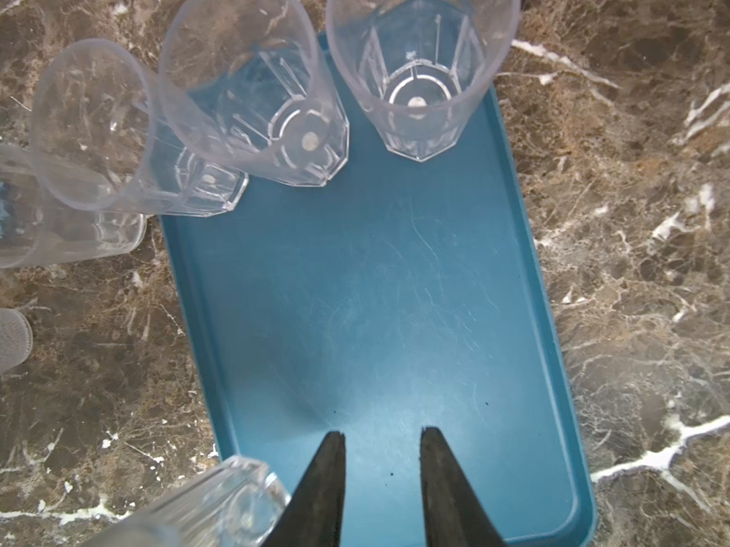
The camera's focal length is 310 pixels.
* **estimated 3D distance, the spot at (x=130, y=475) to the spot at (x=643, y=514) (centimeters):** 42
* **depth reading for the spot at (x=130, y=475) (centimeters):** 30
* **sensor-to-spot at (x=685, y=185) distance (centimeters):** 19
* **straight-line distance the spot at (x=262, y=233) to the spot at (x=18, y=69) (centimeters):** 29
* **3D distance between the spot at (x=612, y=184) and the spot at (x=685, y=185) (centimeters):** 4
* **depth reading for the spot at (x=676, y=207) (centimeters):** 19
